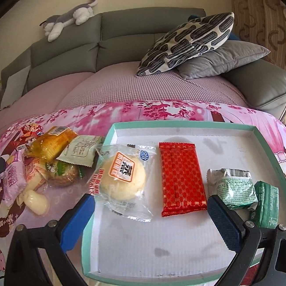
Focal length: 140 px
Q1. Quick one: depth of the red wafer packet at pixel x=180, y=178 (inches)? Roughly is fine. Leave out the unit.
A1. 6

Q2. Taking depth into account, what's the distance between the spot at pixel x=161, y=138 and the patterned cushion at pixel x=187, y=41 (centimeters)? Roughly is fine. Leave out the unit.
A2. 35

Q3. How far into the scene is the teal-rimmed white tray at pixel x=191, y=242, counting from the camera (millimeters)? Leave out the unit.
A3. 116

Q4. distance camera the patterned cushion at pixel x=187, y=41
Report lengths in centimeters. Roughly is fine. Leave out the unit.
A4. 33

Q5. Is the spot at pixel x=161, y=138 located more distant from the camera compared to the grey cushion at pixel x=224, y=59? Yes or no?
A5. No

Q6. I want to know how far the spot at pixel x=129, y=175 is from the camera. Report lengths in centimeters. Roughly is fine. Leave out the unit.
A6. 14

